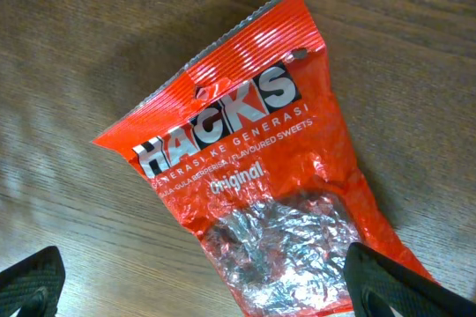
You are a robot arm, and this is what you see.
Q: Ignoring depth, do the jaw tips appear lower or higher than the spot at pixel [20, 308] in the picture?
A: higher
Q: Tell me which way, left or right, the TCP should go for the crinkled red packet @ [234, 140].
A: right
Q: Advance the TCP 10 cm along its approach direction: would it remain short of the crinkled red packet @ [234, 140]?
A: no
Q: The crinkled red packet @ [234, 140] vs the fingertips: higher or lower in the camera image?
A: higher
